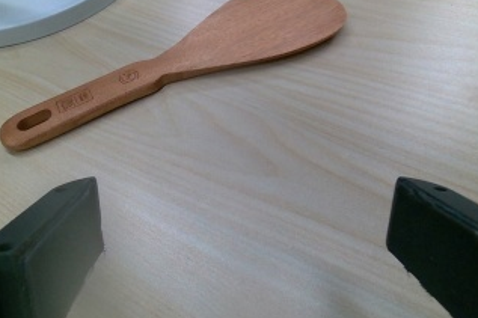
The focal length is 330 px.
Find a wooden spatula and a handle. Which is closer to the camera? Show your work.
Wooden spatula: pixel (272, 23), depth ≈ 20.7 cm
Handle: pixel (55, 116), depth ≈ 17.7 cm
Depths: 17.7 < 20.7
Closer to the camera: handle
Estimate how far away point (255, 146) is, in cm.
16.4
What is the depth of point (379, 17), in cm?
21.0
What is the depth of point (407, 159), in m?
0.15
